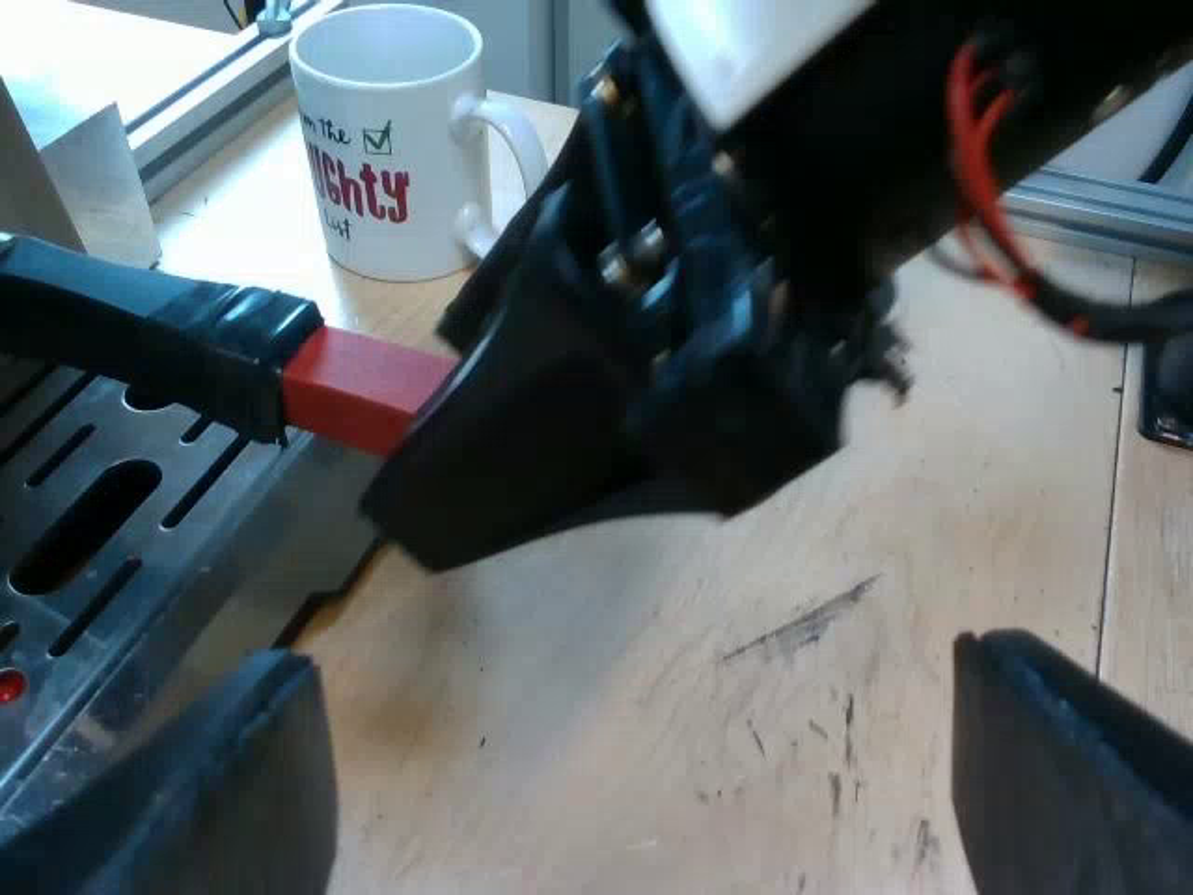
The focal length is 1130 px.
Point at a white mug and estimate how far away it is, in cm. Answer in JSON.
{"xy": [396, 110], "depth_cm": 46.0}
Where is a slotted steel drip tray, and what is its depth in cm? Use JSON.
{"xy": [168, 545], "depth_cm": 32.6}
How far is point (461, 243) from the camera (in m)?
0.517
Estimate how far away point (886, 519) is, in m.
0.423
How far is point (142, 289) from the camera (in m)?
0.243
